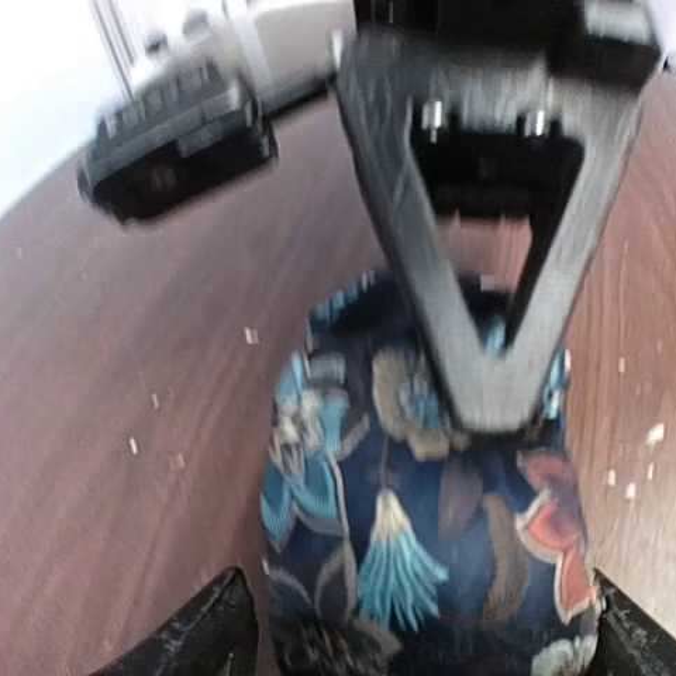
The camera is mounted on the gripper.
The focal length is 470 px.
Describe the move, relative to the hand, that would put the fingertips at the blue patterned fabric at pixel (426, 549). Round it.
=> 0 centimeters to the right / 3 centimeters up / 1 centimeter back.
